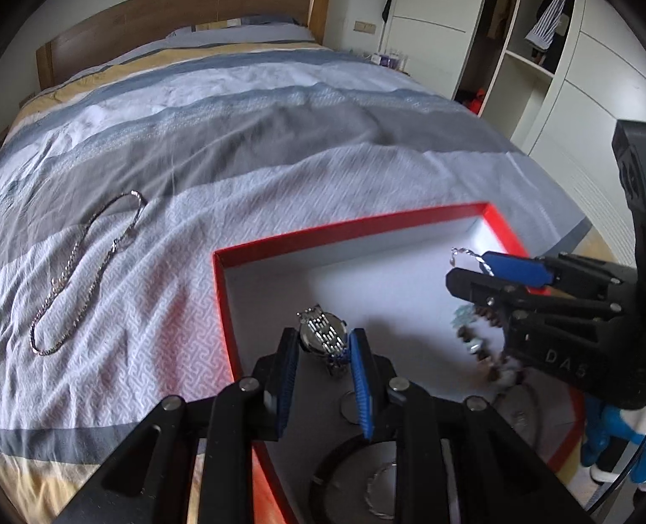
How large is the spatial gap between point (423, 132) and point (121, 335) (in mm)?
413

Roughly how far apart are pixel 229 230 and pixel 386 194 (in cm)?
13.2

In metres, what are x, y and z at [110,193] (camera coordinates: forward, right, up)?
(0.188, -0.213, 0.070)

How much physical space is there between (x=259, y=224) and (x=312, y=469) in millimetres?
160

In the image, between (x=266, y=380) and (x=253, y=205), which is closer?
(x=266, y=380)

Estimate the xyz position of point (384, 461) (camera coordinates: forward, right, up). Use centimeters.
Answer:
(10.3, 3.2, -10.5)

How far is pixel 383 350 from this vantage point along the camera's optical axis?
0.459 feet

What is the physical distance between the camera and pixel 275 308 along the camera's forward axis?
0.474 feet

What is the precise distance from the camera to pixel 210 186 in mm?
203

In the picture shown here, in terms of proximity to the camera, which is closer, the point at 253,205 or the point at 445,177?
the point at 253,205

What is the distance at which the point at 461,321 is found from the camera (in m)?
0.16

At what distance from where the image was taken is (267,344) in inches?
5.22

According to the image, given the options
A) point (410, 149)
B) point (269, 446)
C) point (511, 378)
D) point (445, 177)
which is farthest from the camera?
point (410, 149)

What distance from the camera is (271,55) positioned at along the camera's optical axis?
0.67 meters

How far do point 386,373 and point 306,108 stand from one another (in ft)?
1.15

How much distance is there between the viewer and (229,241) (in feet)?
0.56

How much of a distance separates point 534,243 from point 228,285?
29.7cm

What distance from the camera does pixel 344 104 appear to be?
0.34 meters

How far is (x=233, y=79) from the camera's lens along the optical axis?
16.72 inches

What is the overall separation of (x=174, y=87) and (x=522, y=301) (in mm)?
673

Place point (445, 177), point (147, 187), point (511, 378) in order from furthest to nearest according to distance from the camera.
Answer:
point (445, 177) > point (147, 187) > point (511, 378)

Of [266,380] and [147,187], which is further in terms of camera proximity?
[147,187]

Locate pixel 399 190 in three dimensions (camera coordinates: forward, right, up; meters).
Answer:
(0.221, 0.069, 0.065)
